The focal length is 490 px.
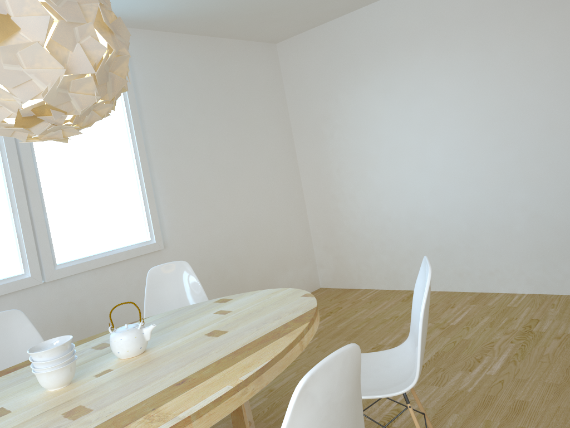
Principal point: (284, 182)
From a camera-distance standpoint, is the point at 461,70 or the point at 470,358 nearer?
the point at 470,358

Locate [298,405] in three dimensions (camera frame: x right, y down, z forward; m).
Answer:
(0.03, 0.48, 1.06)

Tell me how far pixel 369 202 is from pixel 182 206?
1834 millimetres

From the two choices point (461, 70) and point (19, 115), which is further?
point (461, 70)

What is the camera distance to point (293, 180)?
5276 millimetres

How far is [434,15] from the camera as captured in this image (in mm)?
4174

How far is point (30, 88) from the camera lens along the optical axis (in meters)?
1.48

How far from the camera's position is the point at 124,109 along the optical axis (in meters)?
3.87

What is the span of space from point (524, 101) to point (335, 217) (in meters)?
2.12

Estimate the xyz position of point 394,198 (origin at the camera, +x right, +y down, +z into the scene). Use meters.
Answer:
(1.04, 0.14, 4.66)

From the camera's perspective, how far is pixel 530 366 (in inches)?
110

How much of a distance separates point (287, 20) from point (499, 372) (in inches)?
132

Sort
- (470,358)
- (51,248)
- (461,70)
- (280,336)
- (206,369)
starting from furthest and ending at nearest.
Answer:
(461,70) → (51,248) → (470,358) → (280,336) → (206,369)

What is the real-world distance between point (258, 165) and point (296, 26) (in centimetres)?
141

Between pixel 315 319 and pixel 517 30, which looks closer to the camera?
pixel 315 319

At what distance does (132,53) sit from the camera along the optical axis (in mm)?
3989

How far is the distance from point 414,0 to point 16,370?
3.94 m

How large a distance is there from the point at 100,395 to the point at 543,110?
3.55 m

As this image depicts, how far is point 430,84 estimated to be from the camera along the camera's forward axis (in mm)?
4285

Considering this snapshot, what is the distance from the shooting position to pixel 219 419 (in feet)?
4.71

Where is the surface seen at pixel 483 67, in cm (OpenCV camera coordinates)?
(160, -93, 397)

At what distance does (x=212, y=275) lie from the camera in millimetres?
4328

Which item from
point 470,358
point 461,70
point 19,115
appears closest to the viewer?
point 19,115
